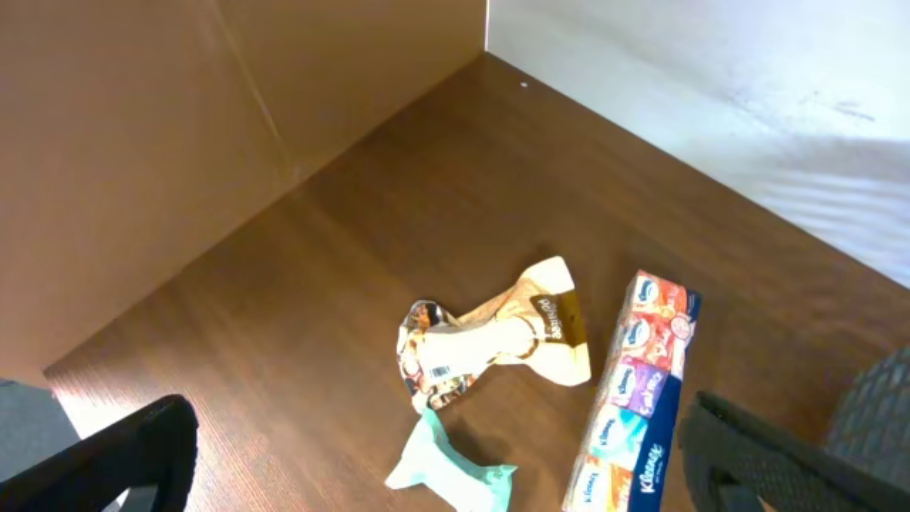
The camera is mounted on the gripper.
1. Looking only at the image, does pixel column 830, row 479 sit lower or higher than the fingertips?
lower
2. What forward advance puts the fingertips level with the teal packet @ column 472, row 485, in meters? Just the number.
0.223
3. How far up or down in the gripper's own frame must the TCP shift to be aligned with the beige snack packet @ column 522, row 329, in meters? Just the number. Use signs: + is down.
+0.228
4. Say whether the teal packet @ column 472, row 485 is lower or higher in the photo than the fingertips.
lower
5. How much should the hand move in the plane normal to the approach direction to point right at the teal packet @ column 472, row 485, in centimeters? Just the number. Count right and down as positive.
+1.6, +31.0
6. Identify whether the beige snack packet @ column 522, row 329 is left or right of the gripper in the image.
right
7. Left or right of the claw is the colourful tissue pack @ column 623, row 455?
right
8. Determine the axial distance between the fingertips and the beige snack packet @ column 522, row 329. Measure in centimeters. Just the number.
35.9
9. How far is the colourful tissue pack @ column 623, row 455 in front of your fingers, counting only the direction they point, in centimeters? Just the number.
23.6
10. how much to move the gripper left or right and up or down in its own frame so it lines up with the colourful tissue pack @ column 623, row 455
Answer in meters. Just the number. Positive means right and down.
+0.158, +0.286
